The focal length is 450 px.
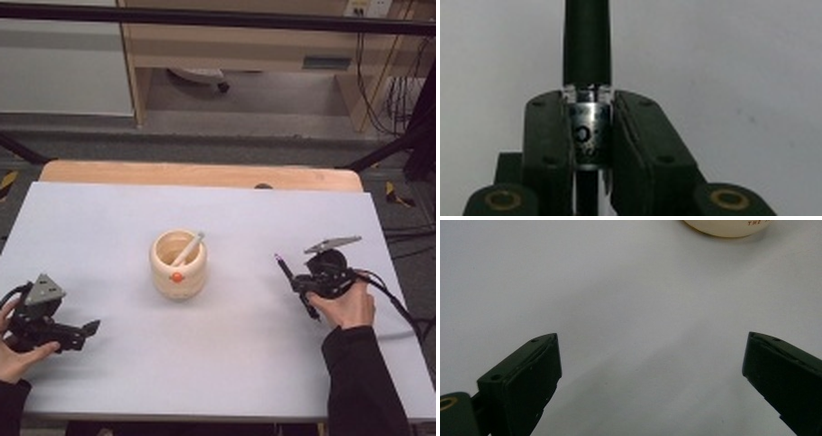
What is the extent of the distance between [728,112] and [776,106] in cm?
1.6

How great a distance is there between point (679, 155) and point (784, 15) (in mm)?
115

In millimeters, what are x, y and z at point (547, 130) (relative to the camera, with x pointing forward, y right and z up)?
(86, -16, -4)

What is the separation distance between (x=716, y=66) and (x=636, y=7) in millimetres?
37

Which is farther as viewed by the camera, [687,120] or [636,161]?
[687,120]

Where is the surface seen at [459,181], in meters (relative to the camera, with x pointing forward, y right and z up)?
(0.144, -0.058, -0.025)

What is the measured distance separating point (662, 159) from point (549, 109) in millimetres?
28

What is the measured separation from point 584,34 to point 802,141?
9.6cm

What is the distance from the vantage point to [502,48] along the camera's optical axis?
6.36 inches

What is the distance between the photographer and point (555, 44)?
0.164 metres

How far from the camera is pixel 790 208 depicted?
0.501 feet

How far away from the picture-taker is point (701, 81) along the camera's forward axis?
6.47 inches

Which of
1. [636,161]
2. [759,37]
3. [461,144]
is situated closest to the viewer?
[636,161]

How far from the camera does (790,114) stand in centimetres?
16.3

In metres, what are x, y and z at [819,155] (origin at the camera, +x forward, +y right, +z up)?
(0.160, 0.060, -0.015)

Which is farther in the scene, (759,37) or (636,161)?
(759,37)

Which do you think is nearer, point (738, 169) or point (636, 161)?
point (636, 161)

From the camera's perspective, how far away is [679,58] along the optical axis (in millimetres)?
167

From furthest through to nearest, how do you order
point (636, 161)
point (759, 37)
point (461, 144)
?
point (759, 37) → point (461, 144) → point (636, 161)

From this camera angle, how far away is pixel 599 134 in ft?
0.313

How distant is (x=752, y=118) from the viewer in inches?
6.37

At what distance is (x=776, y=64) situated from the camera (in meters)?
0.169
